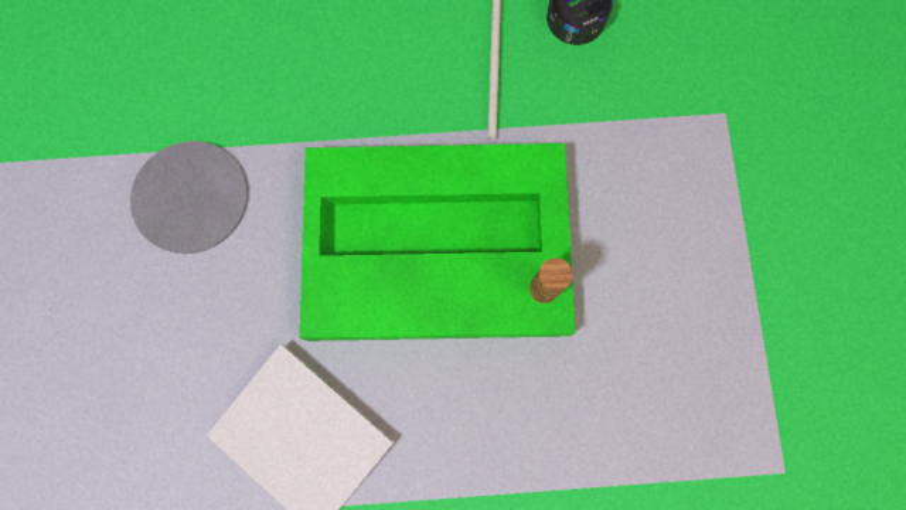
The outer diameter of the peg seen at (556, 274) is 21 mm.
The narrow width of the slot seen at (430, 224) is 44 mm.
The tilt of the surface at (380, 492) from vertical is 90 degrees.
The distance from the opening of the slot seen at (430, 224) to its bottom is 21 mm.
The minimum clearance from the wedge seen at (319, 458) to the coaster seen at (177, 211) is 95 mm.
